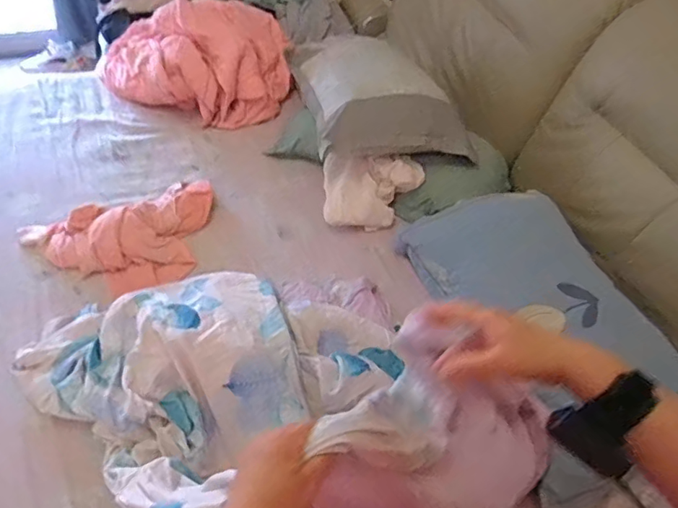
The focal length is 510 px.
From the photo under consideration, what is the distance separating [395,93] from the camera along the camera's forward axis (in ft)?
4.54

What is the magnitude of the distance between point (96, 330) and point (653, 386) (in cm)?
97.6

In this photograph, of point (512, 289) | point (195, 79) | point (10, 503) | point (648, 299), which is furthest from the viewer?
point (195, 79)

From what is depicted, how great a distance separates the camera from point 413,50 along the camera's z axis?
192.9 cm

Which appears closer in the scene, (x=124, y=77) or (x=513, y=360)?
(x=513, y=360)

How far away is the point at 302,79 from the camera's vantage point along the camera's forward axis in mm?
1612

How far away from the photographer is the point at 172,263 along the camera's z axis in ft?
4.12

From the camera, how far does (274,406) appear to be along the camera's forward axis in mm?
951

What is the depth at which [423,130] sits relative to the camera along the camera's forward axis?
1379mm

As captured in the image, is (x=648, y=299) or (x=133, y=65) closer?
(x=648, y=299)

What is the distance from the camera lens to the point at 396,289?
4.411 ft

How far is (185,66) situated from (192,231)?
538 millimetres

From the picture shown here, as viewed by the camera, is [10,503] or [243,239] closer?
[10,503]

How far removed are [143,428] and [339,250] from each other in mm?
656

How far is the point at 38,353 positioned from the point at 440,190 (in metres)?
1.05

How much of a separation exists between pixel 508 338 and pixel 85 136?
1.49m

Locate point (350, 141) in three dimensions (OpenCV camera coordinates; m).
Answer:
(0.032, -0.297, 1.355)

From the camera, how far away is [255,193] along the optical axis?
4.777 feet

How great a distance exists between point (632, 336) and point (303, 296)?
77.5 centimetres

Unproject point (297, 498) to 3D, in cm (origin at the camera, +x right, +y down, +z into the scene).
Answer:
(-3.4, 20.2, 41.5)

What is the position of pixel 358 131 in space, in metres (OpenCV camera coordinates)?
(0.053, -0.324, 1.358)

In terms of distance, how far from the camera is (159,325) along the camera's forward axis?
0.99 metres

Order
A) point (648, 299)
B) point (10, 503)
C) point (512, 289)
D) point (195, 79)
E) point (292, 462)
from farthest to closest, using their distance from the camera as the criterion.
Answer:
1. point (195, 79)
2. point (512, 289)
3. point (648, 299)
4. point (10, 503)
5. point (292, 462)
